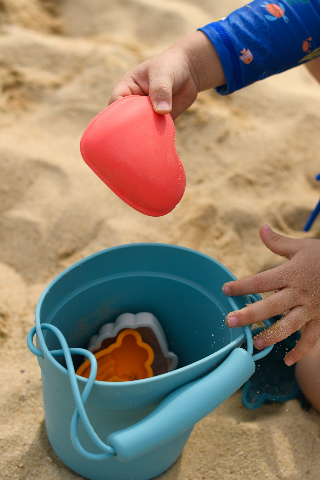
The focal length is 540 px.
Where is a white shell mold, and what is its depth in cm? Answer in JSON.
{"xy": [147, 336], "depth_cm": 53.0}
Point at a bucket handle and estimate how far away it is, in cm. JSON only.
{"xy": [176, 393], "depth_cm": 38.6}
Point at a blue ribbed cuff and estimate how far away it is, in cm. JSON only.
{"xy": [225, 57], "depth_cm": 53.8}
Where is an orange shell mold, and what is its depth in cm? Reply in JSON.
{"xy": [122, 360], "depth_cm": 51.7}
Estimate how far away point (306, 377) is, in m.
0.525
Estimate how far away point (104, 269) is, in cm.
49.3
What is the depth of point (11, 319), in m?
0.575
